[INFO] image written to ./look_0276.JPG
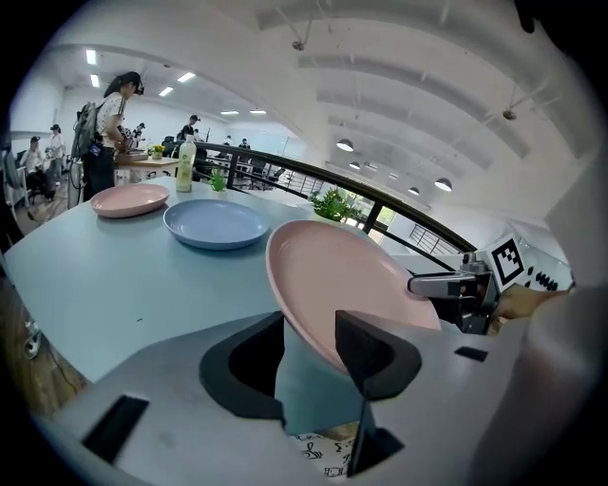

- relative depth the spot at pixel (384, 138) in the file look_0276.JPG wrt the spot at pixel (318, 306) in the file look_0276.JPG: 3.78m
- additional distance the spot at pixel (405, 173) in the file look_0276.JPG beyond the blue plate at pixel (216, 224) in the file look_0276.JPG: 4.69m
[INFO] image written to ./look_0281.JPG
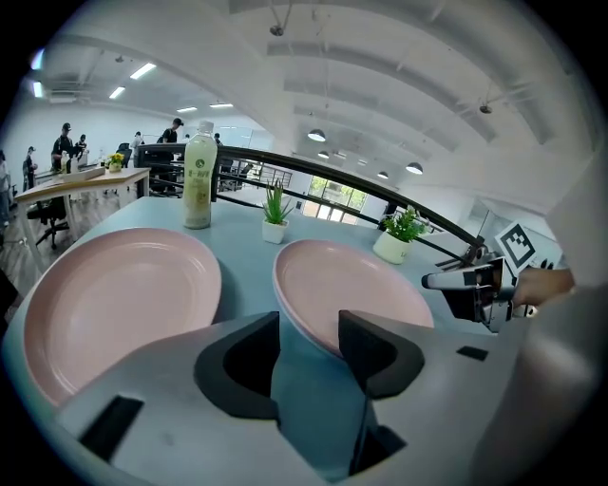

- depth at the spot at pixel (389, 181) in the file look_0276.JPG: 5.86m
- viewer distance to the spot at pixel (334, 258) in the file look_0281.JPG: 0.28m
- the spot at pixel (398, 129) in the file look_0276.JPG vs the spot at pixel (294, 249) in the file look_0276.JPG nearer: The spot at pixel (294, 249) in the file look_0276.JPG
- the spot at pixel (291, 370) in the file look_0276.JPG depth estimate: 0.12m
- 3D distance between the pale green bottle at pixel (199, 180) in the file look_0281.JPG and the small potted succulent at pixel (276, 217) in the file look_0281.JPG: 0.17m
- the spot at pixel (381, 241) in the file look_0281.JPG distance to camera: 0.44m
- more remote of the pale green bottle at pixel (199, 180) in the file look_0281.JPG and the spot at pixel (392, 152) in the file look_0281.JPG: The spot at pixel (392, 152) in the file look_0281.JPG
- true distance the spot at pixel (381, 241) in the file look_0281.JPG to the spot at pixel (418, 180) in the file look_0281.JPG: 6.92m
